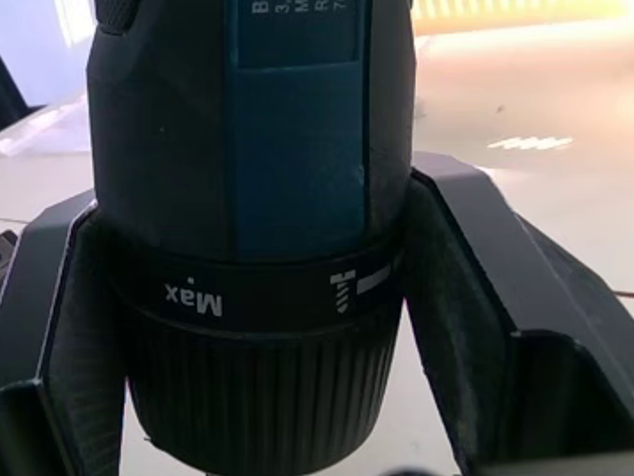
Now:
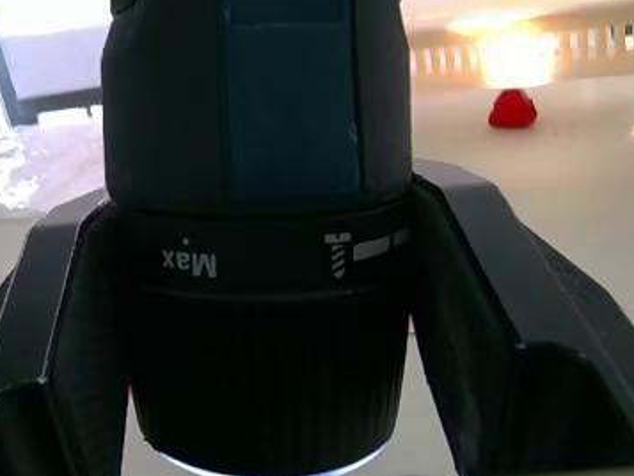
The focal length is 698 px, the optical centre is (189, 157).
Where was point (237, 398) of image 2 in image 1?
moved
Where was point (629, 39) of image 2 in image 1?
out of view
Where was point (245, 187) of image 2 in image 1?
moved
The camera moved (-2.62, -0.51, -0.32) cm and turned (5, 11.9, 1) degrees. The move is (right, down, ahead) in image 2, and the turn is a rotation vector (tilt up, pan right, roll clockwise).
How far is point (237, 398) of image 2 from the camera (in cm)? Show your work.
Match in image 1: it moved, so can't triangulate
Depth by eye ~ 8.2 cm
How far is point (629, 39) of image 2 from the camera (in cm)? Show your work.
Match in image 1: out of view, so can't triangulate
Depth by eye ~ 45.2 cm
